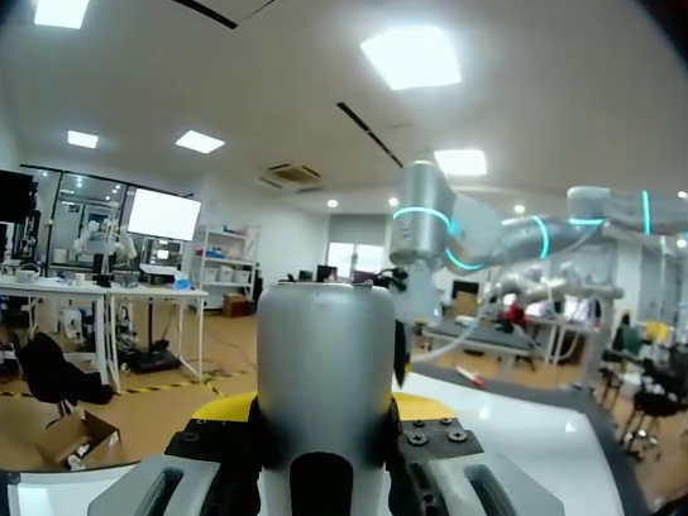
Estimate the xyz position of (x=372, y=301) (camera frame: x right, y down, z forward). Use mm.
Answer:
(9, 14, 84)

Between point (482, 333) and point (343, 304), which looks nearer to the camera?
point (343, 304)

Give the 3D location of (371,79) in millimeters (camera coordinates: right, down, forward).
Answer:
(249, -1522, 1897)

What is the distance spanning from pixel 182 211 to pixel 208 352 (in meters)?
1.473

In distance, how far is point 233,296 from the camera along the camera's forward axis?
4280mm

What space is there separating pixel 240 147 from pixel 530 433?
403.2 centimetres

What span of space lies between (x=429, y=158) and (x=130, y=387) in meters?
3.920

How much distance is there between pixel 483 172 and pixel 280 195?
3935 millimetres

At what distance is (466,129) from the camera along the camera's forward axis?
2344 mm

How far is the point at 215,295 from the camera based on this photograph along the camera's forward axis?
4.406 m

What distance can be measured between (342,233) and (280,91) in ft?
12.774

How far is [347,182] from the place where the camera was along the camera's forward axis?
457.3 cm

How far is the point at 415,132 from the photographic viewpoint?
264.7 centimetres

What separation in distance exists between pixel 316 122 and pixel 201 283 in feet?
10.241

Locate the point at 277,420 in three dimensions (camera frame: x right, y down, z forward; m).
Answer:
(-0.021, 0.053, 0.074)

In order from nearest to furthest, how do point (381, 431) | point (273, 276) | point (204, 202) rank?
point (381, 431)
point (204, 202)
point (273, 276)

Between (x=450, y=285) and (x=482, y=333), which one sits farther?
(x=450, y=285)

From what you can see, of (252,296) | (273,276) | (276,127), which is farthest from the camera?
(273,276)

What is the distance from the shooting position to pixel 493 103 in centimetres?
180.4

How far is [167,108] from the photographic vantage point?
2202 millimetres

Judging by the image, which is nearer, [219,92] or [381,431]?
[381,431]

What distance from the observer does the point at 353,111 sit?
243.2cm

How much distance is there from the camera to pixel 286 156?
11.985 feet
